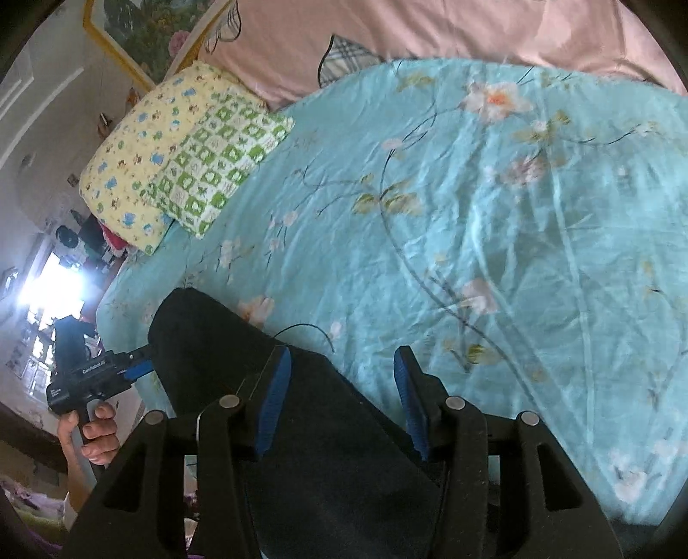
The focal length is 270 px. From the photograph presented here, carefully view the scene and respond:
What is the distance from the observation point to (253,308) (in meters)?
0.28

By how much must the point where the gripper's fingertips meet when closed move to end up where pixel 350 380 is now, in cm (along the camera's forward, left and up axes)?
(5.5, -0.5, -3.4)

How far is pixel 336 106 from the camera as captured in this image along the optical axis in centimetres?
40.8

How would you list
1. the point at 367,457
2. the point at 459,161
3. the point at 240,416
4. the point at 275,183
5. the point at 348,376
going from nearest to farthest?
the point at 240,416 < the point at 367,457 < the point at 348,376 < the point at 459,161 < the point at 275,183

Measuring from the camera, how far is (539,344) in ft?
0.39

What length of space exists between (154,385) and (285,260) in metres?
0.30

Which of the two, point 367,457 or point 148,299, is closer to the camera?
point 367,457

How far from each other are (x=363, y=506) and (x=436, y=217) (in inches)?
8.64

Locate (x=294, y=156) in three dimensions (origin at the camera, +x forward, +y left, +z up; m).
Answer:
(0.422, 0.083, 0.225)

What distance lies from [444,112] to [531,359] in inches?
12.09

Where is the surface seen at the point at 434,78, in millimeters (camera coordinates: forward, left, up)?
(296, -143, 315)

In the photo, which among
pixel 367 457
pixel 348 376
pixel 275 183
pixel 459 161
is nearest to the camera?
pixel 367 457

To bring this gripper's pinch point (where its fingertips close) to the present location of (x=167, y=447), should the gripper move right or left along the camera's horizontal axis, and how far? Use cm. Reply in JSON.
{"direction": "left", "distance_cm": 5.3}

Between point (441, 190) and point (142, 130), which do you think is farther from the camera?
point (142, 130)

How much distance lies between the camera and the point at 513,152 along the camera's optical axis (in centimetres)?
20.0

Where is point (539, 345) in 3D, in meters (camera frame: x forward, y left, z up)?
(0.120, -0.115, -0.035)

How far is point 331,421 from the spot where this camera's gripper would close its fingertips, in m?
0.05

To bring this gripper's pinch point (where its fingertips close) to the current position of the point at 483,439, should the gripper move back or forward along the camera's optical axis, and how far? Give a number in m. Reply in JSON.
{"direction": "back", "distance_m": 0.072}

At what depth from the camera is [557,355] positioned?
0.357 ft

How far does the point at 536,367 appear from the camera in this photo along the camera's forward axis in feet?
0.37

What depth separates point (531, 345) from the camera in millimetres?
123

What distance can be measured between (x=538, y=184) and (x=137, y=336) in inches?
26.03

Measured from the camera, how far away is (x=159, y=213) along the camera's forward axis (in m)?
0.50

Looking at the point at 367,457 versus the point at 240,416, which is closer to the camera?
the point at 240,416

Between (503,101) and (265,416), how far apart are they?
0.39m

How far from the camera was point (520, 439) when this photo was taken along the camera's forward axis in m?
0.06

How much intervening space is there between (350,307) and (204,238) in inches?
14.56
